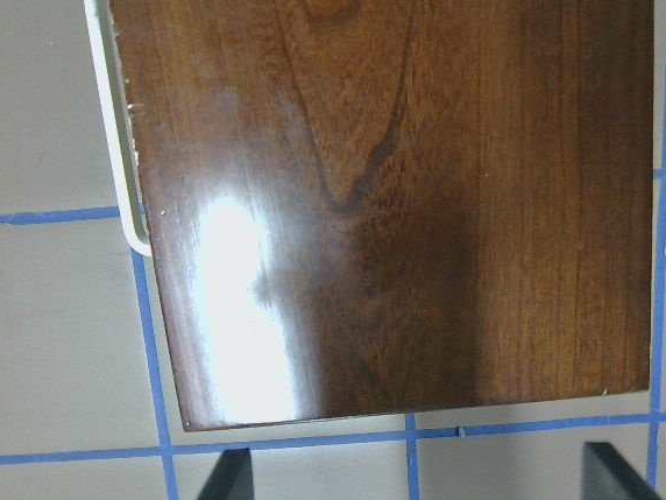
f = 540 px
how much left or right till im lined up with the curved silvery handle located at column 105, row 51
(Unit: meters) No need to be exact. left by 0.17m
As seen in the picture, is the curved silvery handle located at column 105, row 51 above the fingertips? yes
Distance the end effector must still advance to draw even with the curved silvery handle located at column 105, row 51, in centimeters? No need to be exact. ~17cm
